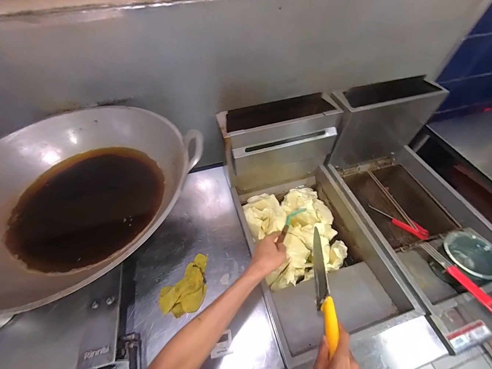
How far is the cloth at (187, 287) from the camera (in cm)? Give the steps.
Edges: (158, 306), (207, 259)
Real size: about 19.6 cm
Apparent size = sqrt((207 - 158)^2 + (306 - 259)^2) = 68 px
Focal length: about 220 px
Distance = focal length * real size / apparent size = 220 * 19.6 / 68 = 63.4 cm
